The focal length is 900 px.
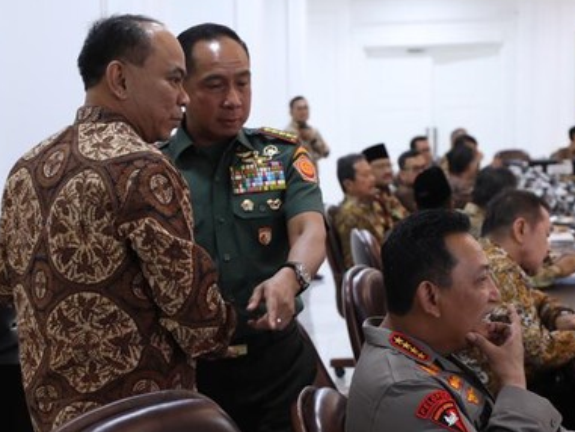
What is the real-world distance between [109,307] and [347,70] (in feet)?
36.3

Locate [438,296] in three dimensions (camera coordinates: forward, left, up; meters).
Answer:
(1.60, -0.26, -0.14)

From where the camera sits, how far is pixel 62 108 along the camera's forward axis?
2920 mm

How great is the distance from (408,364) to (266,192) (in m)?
0.66

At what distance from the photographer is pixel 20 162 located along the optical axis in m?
1.58

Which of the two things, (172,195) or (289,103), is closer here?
(172,195)

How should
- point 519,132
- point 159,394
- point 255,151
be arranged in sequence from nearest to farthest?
point 159,394 < point 255,151 < point 519,132

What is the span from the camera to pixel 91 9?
2.86m

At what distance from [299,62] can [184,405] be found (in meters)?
7.39

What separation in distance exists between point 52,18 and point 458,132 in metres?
7.55

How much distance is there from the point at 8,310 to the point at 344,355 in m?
2.91

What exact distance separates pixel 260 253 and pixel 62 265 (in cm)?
63

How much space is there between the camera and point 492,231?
9.03 feet

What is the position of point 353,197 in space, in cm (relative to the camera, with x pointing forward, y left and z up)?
(447, -32, 9)

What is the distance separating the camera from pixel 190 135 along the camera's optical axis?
205 cm

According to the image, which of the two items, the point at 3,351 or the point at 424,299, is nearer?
the point at 424,299

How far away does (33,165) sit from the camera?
1.55 metres

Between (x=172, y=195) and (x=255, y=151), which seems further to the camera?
(x=255, y=151)

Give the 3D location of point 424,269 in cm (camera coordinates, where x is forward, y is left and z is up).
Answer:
(160, -24, -9)

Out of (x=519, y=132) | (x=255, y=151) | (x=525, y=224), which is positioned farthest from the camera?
(x=519, y=132)

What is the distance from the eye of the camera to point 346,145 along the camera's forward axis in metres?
12.4

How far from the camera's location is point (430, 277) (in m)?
1.60

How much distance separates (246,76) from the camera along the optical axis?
1.97 metres
